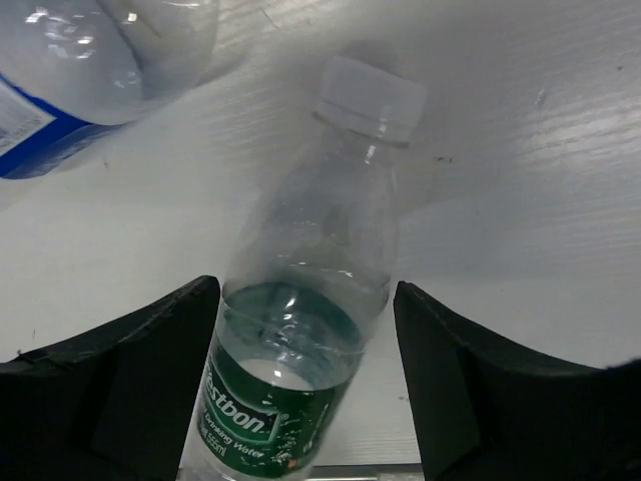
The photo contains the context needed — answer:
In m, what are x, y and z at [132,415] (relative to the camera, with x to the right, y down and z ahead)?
(-0.041, 0.037, 0.085)

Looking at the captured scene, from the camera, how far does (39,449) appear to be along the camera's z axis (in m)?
0.060

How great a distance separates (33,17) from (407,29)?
10.8 centimetres

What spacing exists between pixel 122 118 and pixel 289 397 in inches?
3.99

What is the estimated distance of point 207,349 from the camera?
14.2cm

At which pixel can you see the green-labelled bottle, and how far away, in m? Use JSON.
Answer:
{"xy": [290, 401], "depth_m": 0.120}

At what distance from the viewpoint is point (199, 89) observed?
0.501 ft

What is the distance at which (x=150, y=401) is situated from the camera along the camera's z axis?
94 millimetres

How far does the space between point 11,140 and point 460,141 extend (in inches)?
5.91

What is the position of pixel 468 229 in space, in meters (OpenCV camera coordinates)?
(0.066, -0.006, 0.176)

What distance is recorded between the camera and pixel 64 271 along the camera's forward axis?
0.219 metres

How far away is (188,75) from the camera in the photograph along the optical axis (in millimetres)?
150

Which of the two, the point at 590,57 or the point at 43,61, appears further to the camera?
the point at 590,57

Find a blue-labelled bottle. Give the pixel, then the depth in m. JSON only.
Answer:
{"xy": [50, 101], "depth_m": 0.104}

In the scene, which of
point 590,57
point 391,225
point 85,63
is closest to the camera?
point 85,63

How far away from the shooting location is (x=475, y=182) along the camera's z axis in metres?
0.162

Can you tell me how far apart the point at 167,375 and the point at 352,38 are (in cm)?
12.3

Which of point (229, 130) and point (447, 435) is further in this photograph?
point (229, 130)

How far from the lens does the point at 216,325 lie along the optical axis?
0.134 m
